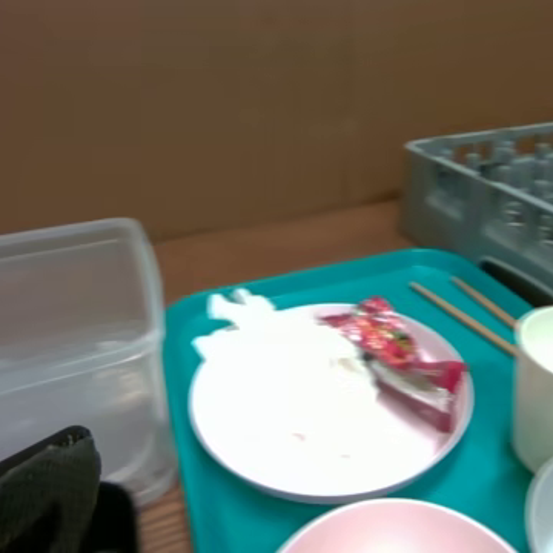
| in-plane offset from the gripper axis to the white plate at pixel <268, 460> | left: 43 mm, then down: 161 mm |
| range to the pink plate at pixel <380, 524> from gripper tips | 163 mm |
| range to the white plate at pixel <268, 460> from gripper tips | 226 mm |
